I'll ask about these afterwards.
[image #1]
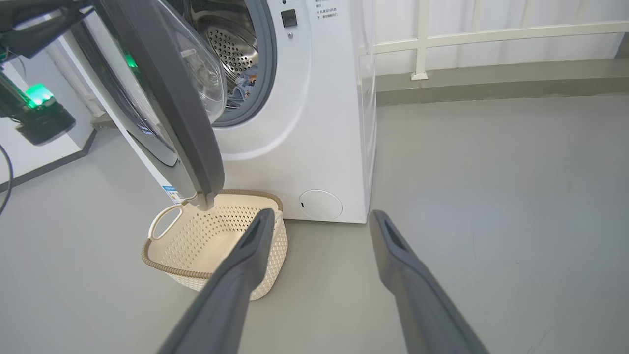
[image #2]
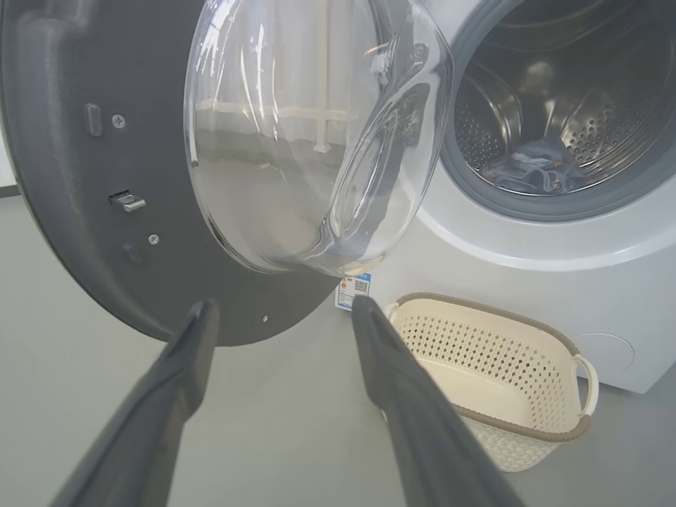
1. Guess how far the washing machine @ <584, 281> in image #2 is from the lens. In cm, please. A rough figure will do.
~53 cm
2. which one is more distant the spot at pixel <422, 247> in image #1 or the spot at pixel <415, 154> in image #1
The spot at pixel <415, 154> in image #1
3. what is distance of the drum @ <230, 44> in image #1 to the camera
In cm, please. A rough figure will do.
~64 cm
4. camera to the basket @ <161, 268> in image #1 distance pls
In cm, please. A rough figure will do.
~41 cm
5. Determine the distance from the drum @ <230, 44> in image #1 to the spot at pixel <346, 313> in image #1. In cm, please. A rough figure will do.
~69 cm
